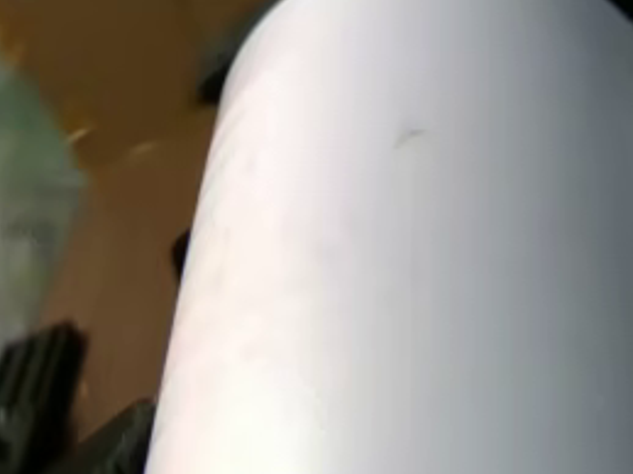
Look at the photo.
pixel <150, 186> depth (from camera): 89.4 centimetres
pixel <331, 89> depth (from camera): 8.9 centimetres
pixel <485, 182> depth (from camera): 7.7 centimetres
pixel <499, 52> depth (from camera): 8.7 centimetres
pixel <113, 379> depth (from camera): 63.0 centimetres
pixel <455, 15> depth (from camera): 9.0 centimetres
